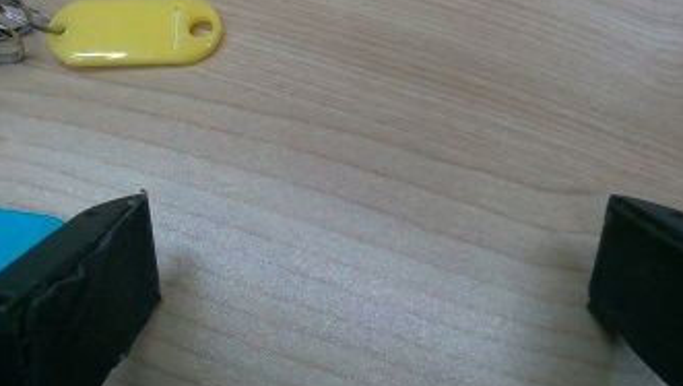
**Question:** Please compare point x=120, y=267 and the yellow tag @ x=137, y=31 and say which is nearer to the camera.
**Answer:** point x=120, y=267

